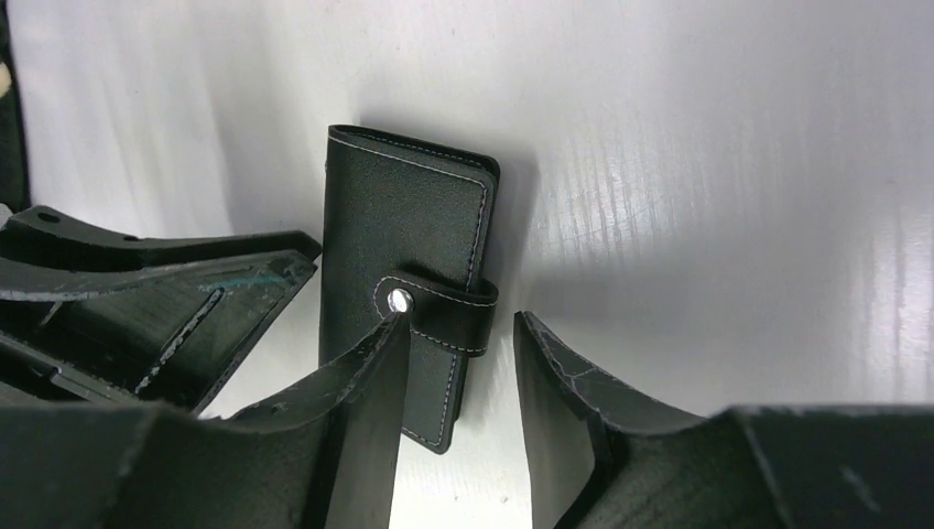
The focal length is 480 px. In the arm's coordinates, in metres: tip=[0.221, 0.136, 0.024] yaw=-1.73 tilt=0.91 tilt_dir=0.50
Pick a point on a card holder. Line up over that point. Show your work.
Card holder: at (410, 192)
Where the gripper would land: (462, 318)
Error right in the image ≈ -0.021 m
Error up in the image ≈ 0.039 m
Image right, in the arm's axes = (cos(yaw), sin(yaw)) = (cos(-1.73), sin(-1.73)) = (-0.159, -0.987)
Image up, in the arm's axes = (-sin(yaw), cos(yaw)) = (0.987, -0.159)
Move = error right · image right + error up · image up = -0.021 · (-0.159, -0.987) + 0.039 · (0.987, -0.159) = (0.042, 0.015) m
Target = tip + move = (0.221, 0.136) + (0.042, 0.015) = (0.263, 0.151) m
Distance to move = √(0.042² + 0.015²) = 0.045 m
Lined up before the move (within 0.02 m)? 0.045 ≥ 0.02, so no
